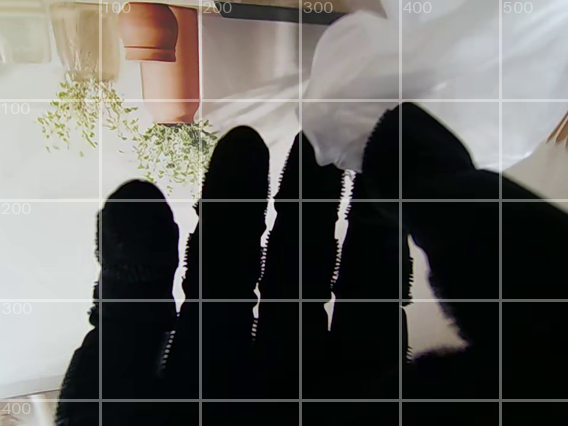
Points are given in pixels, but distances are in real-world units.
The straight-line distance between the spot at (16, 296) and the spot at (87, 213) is 19.8 cm.
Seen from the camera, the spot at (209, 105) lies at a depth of 50.0 cm.
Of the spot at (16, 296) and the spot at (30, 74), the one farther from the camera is the spot at (16, 296).
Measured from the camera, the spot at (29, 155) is 47.7 cm away.
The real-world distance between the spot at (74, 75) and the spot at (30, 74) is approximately 6.1 cm.
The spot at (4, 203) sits 49.2 cm from the camera.
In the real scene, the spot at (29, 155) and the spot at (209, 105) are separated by 28.4 cm, point to point.
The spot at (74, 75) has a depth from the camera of 45.4 cm.
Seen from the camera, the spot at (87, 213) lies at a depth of 51.8 cm.
